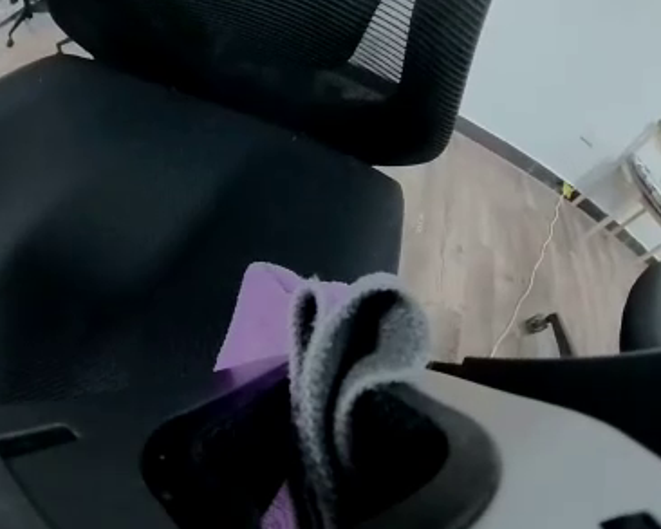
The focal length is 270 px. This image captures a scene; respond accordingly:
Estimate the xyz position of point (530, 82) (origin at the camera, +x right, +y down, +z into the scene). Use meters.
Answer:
(0.895, -0.780, 0.875)

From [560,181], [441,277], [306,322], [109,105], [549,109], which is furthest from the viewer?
[560,181]

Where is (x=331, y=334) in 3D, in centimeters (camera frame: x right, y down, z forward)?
(0.0, 2.1, 8.1)

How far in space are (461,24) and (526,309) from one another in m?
0.939

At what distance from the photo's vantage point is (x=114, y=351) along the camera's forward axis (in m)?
0.116

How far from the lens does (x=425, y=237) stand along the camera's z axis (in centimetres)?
81.9

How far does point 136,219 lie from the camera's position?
0.150 meters

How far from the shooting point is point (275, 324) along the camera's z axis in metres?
0.123

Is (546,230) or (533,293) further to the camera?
(546,230)

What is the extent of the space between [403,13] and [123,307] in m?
0.230

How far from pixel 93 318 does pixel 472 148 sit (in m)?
1.429

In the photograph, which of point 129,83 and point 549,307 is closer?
point 129,83

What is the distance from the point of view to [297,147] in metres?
0.221

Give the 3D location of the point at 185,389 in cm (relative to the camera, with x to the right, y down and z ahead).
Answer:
(-6.8, 6.1, 11.8)

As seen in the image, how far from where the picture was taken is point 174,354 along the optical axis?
0.406ft

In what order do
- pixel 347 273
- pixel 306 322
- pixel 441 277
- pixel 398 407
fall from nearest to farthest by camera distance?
pixel 398 407 → pixel 306 322 → pixel 347 273 → pixel 441 277

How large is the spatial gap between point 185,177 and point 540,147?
1.585 meters

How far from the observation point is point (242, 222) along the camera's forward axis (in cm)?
16.9

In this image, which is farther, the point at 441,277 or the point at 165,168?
the point at 441,277

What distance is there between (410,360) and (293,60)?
0.215 m

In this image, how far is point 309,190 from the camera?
0.195m

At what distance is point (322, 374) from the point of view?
0.274 ft

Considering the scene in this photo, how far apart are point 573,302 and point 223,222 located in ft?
4.089
